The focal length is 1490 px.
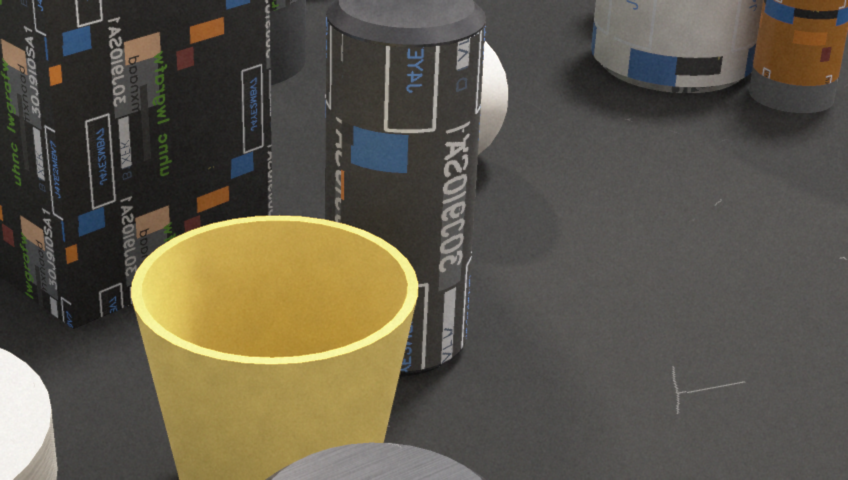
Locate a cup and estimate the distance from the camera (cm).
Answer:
[272,314], 48.3 cm

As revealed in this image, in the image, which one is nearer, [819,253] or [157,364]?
[157,364]

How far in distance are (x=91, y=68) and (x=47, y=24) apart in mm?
26

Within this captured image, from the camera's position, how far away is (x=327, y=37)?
0.491 meters

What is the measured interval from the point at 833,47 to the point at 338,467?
1.749ft

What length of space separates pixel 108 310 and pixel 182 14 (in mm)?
116

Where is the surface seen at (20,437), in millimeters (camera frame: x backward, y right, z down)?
(-459, -125, 61)

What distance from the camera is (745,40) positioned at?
76.4cm

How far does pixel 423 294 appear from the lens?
51.7 centimetres

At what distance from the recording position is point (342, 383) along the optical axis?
16.32 inches

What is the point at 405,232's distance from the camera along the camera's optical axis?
1.652 ft

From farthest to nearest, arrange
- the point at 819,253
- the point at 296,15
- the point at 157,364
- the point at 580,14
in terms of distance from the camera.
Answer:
the point at 580,14, the point at 296,15, the point at 819,253, the point at 157,364

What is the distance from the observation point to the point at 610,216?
0.651 metres

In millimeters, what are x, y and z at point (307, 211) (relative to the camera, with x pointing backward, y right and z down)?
(-644, -50, -12)

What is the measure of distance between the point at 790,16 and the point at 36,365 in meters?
0.408

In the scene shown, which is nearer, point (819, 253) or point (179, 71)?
point (179, 71)

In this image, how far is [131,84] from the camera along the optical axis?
1.745ft

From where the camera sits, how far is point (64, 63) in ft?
1.665
